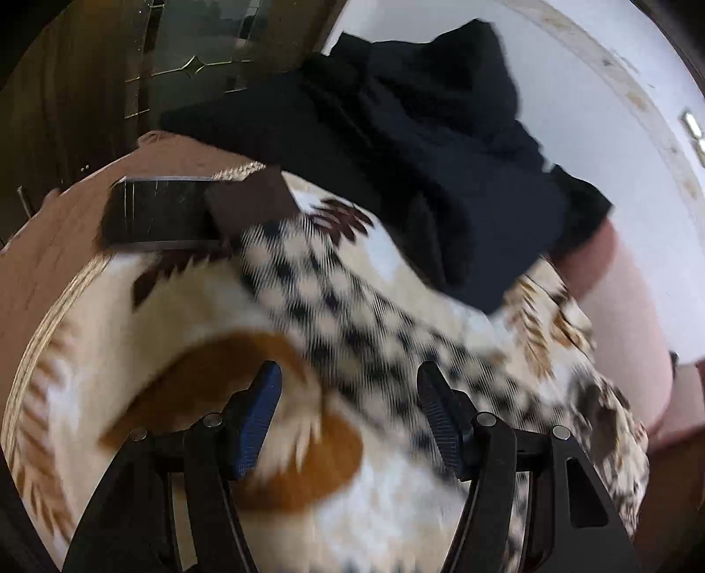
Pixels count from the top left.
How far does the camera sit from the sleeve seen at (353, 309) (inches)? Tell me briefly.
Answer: The sleeve seen at (353, 309) is at a depth of 7.6 in.
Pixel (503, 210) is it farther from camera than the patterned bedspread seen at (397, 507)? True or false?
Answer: True
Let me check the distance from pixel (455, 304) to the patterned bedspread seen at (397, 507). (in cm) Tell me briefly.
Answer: Straight-line distance, pixel (455, 304) to the patterned bedspread seen at (397, 507): 19.0 cm.
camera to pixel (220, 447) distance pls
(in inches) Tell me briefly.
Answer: Pixel (220, 447) appears at a camera distance of 2.6 in.
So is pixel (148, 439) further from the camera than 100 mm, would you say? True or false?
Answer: False
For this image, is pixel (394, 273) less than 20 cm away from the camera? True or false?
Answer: False
